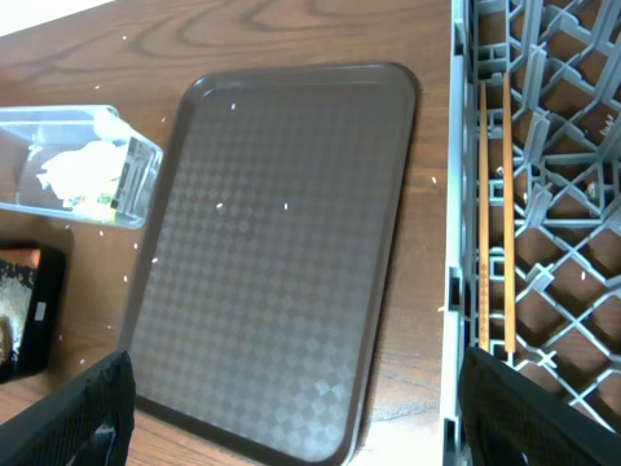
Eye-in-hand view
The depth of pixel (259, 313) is 434 mm.
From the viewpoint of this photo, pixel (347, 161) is 435 mm away.
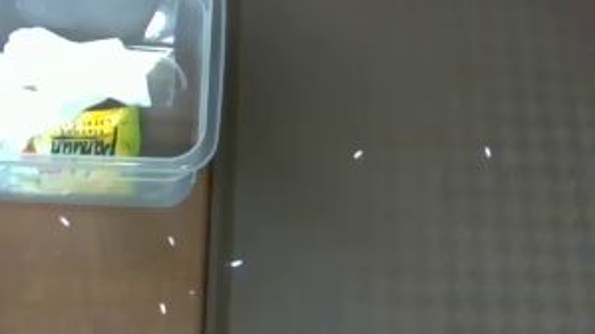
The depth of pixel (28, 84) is 367 mm.
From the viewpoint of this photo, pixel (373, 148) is 435 mm away.
